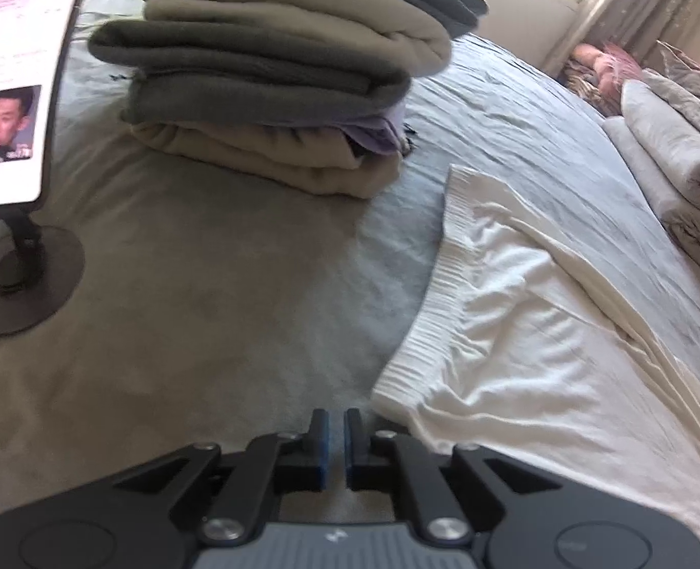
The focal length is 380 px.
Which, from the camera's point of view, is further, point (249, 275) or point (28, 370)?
point (249, 275)

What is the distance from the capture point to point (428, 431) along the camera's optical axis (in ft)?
0.568

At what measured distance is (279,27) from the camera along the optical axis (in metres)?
0.178

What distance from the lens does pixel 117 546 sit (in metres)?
0.044

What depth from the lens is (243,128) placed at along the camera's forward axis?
0.715 ft

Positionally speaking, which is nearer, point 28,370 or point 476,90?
point 28,370

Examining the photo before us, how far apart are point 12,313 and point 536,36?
2.576 m

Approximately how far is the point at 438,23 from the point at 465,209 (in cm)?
15.7

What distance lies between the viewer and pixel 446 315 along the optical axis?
8.89 inches

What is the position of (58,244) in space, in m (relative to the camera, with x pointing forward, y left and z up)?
(0.173, 0.165, 0.028)

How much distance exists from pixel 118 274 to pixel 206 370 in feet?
0.242

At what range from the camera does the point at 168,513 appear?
5.6 cm

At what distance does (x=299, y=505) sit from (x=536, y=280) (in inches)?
9.77

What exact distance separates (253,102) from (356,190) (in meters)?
0.096

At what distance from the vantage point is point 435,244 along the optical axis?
0.267 m

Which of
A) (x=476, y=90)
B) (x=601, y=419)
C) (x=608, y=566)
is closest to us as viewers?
(x=608, y=566)

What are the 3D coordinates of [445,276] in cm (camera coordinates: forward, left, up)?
(24.8, -6.3, 0.6)

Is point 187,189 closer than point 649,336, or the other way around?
point 187,189

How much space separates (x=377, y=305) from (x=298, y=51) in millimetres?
149

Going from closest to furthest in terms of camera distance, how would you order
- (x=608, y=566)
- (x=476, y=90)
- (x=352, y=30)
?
(x=608, y=566), (x=352, y=30), (x=476, y=90)

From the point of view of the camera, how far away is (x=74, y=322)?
0.150m

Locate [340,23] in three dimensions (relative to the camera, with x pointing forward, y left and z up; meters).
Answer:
(0.187, 0.004, 0.154)

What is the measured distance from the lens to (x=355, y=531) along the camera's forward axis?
5.6 cm
